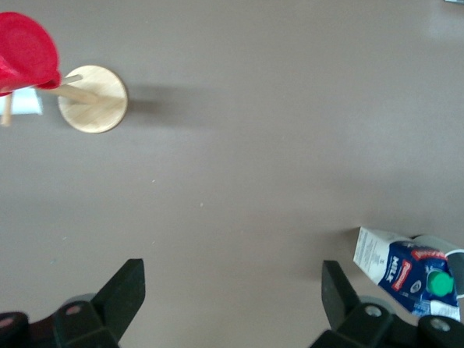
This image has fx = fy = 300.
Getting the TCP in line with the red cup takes 0.206 metres to the left and 0.160 metres up.
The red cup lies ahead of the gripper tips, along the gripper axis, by 0.139 metres.
